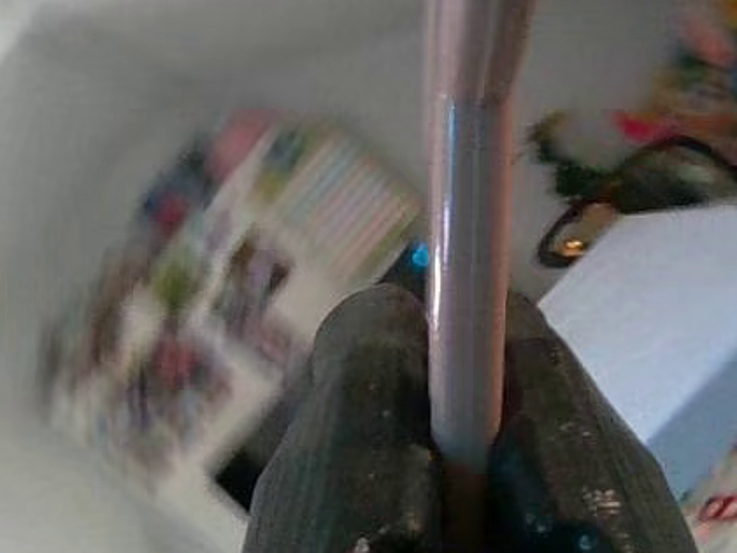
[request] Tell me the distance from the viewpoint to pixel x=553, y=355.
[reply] 72 mm from the camera.
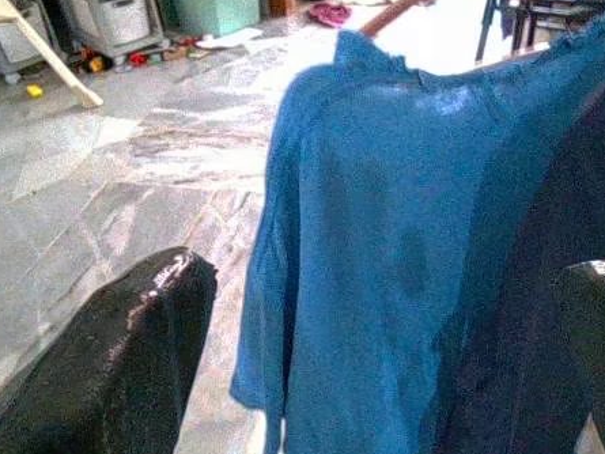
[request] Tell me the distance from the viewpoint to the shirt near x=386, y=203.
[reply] 318 mm from the camera.
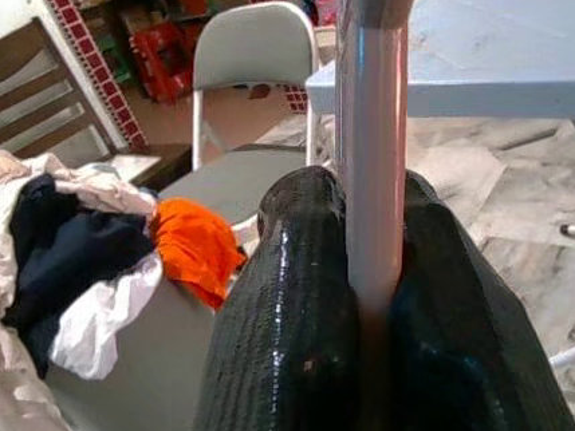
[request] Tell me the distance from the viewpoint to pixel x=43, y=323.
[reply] 750 mm from the camera.
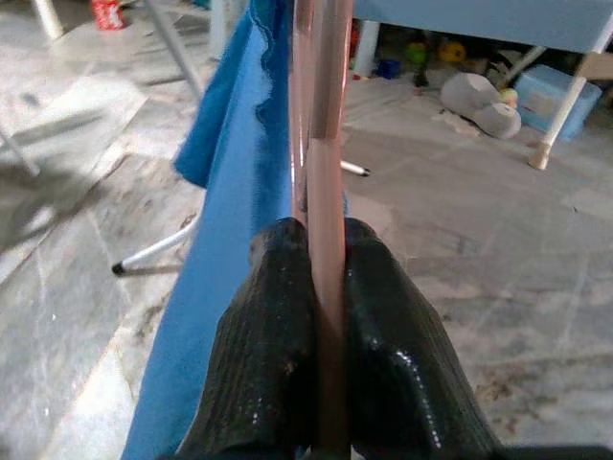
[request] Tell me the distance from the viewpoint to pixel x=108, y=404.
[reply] 744 mm from the camera.
